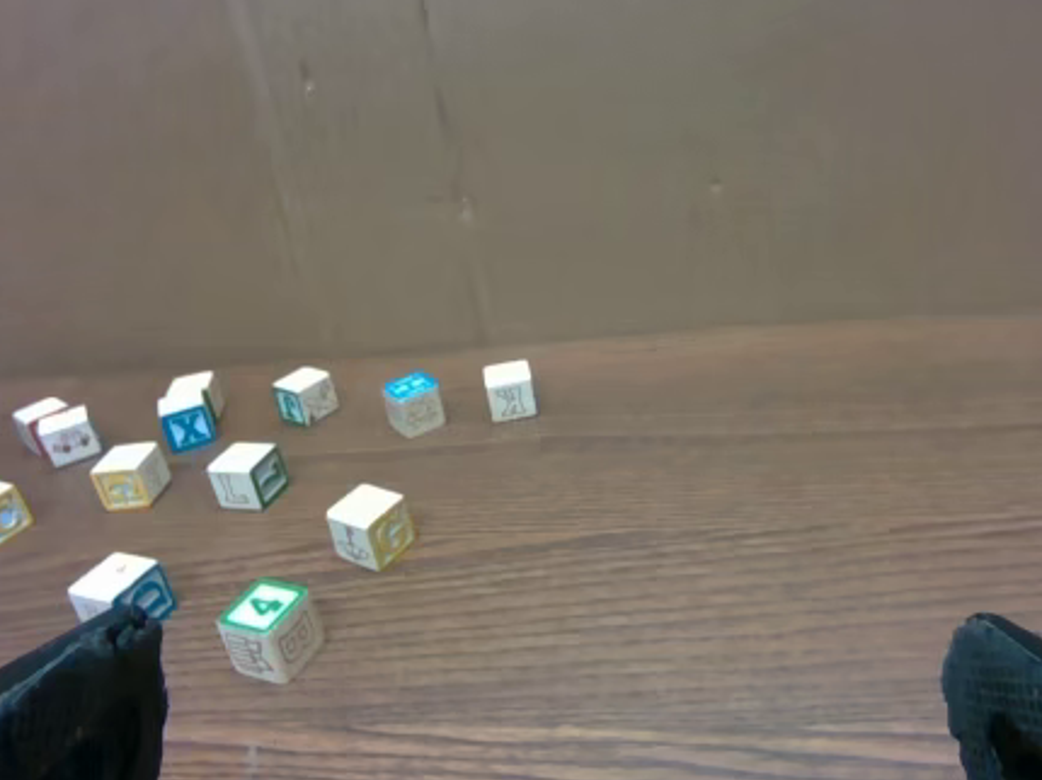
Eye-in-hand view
is the white block at (371, 529) more than 100mm across

Nope.

Please say whether the white teal-sided wooden cube at (270, 623) is too wide for gripper fingers that open to 100mm.

Nope.

how far and which way, in camera directions (left/right, up/down, forward/back), is the white teal-sided wooden cube at (270, 623) from the white block at (371, 529)? Measure in millimetres. Count right and down and forward as positive.

-29, +28, -59

